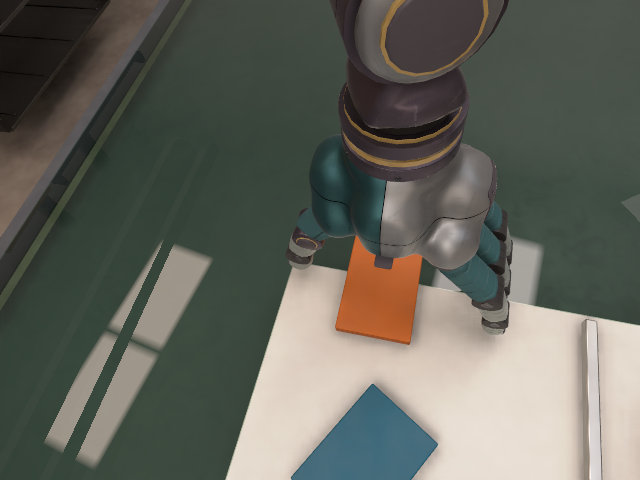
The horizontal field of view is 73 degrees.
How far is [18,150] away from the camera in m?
1.949

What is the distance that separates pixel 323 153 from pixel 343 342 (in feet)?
0.865

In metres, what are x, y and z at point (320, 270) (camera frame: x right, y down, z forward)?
(0.001, 0.040, 0.571)

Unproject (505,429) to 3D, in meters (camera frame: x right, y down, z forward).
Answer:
(0.196, 0.200, 0.456)

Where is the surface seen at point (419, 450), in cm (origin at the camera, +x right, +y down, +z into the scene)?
(10.2, 21.6, 44.4)

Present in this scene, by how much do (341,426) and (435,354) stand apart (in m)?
0.135

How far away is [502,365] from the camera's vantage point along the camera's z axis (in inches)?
19.16

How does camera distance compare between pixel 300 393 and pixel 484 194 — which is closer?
pixel 484 194

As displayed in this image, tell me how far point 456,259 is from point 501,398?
0.229 meters

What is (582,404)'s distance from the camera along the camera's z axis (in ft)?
1.504

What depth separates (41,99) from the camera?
210.2 cm

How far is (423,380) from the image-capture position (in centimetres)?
48.9

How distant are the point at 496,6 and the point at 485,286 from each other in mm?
248

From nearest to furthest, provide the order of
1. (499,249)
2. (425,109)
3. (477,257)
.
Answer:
(425,109)
(477,257)
(499,249)

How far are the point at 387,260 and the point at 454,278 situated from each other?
0.070 m

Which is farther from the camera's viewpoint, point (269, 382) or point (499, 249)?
point (269, 382)

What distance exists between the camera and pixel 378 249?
33.6cm

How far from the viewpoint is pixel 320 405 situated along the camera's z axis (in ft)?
1.607

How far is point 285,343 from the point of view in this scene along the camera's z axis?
52.9 cm

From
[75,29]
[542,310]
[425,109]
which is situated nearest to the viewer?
[425,109]

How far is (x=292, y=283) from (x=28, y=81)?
1.931m

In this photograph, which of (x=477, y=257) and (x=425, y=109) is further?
(x=477, y=257)

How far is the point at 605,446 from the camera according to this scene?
43.8 cm
